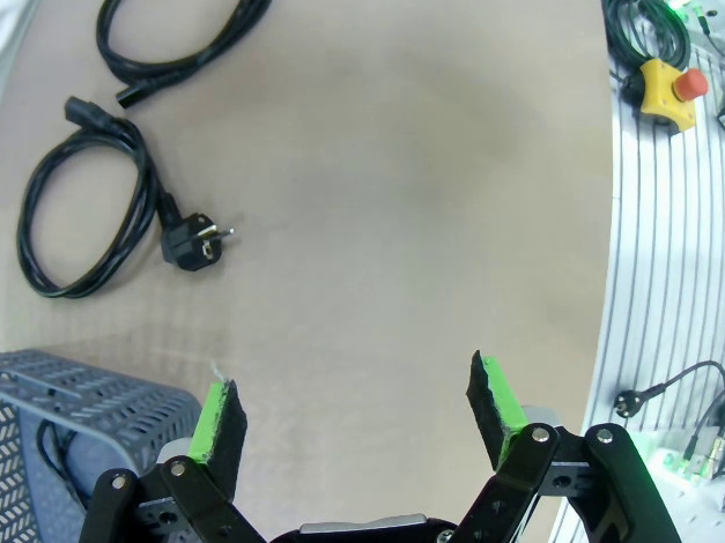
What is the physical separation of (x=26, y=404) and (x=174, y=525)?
0.188 metres

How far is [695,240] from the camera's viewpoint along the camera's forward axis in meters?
0.446

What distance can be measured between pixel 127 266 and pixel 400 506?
28.7 cm

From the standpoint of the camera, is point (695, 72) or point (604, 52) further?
point (695, 72)

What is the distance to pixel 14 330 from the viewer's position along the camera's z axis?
0.294 metres

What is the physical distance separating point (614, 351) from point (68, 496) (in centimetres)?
62.6

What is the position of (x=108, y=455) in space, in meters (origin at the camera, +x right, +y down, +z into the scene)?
(-0.221, 0.159, 0.292)

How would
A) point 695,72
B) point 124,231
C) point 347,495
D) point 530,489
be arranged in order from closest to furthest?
point 530,489
point 124,231
point 347,495
point 695,72

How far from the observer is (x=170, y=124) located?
0.973 feet

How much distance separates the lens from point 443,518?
0.967 ft

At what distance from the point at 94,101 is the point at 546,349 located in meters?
0.433

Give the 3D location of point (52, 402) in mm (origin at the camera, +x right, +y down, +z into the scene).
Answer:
(-190, 80, 198)

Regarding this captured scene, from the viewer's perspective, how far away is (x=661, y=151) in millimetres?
448

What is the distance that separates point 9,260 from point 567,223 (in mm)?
492

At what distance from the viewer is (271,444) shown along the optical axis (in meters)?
0.295

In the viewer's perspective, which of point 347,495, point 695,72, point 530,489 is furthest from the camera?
point 695,72

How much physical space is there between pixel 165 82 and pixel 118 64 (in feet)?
0.179

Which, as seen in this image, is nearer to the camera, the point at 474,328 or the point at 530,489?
the point at 530,489

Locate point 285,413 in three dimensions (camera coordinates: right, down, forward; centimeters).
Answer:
(-5.7, 10.5, 29.6)

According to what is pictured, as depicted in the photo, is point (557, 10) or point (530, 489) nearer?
point (530, 489)

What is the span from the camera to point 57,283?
0.295 m

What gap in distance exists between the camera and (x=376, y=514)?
295 millimetres

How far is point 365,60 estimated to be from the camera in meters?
0.299
